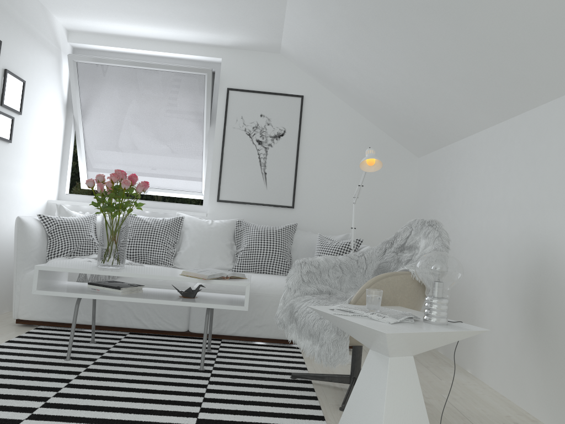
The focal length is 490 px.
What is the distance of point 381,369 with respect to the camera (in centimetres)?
190

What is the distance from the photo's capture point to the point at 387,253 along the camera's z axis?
290cm

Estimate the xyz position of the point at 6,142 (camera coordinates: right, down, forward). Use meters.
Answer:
(-2.04, -0.51, 3.61)

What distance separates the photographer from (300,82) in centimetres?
463

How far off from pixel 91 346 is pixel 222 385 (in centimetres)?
102

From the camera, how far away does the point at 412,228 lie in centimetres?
290

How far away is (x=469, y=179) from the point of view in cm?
348

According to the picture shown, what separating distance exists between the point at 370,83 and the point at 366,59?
0.35 metres

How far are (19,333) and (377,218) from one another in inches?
121

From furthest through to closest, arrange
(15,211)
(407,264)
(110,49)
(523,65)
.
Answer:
1. (110,49)
2. (15,211)
3. (407,264)
4. (523,65)

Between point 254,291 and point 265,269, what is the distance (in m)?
0.47

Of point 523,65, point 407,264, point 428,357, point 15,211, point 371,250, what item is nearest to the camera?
point 523,65

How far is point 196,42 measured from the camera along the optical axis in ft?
14.9

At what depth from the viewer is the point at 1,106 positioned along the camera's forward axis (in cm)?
350

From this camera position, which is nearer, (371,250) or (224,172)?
(371,250)

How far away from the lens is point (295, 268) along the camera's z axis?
283 centimetres

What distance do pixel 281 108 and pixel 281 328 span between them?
8.31 ft

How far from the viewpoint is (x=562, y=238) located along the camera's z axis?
2.37 meters

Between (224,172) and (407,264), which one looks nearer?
(407,264)

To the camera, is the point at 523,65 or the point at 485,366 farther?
the point at 485,366

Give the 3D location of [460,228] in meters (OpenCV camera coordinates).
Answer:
(1.30, 0.12, 3.56)

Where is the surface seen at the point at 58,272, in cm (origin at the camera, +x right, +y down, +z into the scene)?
(-138, 37, 302)

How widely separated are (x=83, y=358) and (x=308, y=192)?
249cm
